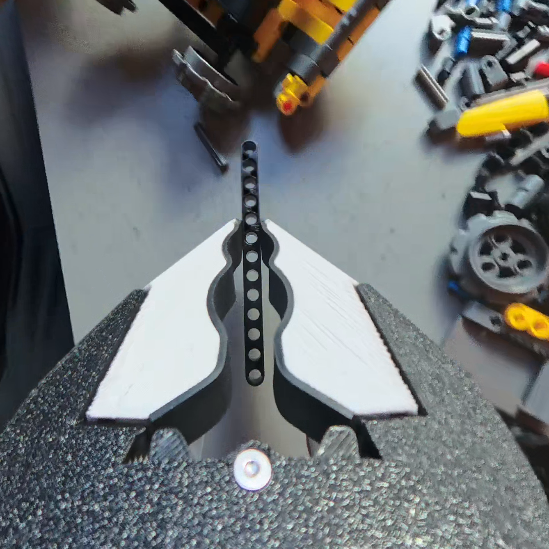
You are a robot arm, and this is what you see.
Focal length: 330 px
The point at (137, 186) is at a depth of 18.0 centimetres.
Behind the point at (107, 189), at a greater camera distance, sits the point at (14, 136), by 10.7 centimetres.
From where the picture was taken, the point at (109, 238) is about 17.9 centimetres away.
The camera is separated from the point at (327, 306) by 9.1 centimetres.
Along the camera's viewing axis, the point at (335, 430) is 6.3 centimetres out.
The distance separating the point at (327, 306) and the point at (335, 430) is roughly 3.5 centimetres.
The range from the camera to the point at (399, 234) is 16.4 centimetres.
